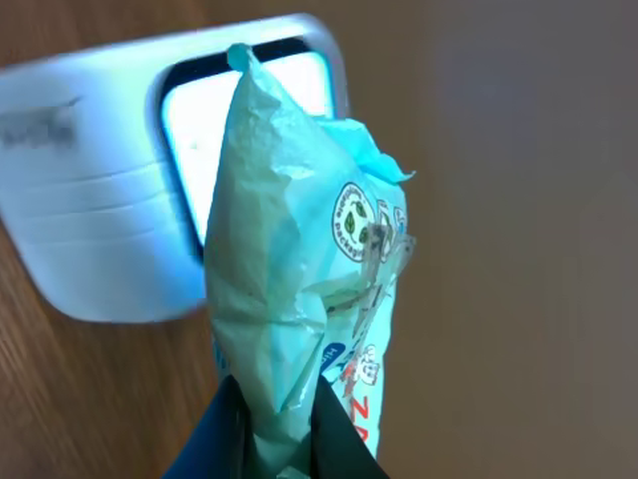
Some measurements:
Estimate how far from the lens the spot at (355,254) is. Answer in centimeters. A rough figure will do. The depth is 8 cm.
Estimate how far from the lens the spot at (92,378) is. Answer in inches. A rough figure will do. That's 7 in.
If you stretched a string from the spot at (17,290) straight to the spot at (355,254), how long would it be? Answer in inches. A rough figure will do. ~5 in
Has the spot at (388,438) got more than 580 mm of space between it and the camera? No
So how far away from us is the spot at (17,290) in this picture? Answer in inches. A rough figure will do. Estimated at 6 in.
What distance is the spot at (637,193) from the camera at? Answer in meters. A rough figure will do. That's 0.20 m.
